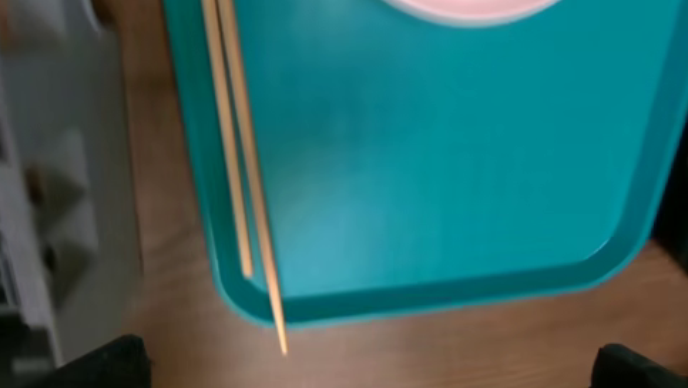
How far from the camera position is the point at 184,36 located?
0.23m

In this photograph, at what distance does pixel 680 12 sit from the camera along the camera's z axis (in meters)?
0.27

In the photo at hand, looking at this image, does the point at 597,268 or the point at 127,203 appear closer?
the point at 127,203

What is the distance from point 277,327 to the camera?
0.30 m

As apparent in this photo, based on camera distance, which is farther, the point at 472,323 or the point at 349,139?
the point at 472,323

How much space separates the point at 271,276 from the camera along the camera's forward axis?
29.1 cm

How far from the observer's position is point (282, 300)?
12.22 inches

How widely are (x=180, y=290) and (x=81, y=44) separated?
0.16m

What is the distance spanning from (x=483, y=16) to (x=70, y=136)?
200 mm

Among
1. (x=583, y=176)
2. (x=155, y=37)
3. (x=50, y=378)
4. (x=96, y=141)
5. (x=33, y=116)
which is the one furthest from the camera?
(x=583, y=176)

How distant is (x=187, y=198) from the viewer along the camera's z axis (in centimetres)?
27.5

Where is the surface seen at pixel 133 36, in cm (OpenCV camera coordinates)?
(-10.4, -7.8, 23.5)

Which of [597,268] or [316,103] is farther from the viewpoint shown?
[597,268]

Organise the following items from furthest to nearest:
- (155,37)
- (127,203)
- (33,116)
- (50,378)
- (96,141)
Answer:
(127,203), (155,37), (96,141), (33,116), (50,378)

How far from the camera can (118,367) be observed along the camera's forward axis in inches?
3.41

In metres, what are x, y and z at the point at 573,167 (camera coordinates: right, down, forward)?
(0.155, -0.018, 0.303)

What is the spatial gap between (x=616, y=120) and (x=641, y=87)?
2.5cm

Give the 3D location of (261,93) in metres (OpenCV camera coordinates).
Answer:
(-0.044, -0.054, 0.253)

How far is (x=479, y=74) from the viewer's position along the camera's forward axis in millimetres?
266

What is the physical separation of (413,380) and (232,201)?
0.21 m

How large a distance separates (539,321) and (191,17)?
32.6 cm

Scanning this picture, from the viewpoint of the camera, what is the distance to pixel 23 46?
6.20 inches

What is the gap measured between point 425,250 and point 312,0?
172mm
